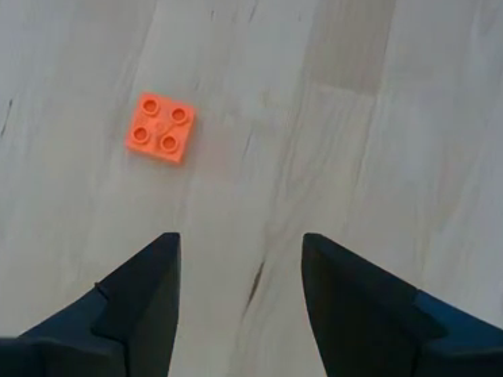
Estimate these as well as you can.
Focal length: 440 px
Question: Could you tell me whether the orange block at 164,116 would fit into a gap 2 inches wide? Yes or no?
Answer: yes

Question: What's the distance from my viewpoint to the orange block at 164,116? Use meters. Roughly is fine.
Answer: 0.24 meters

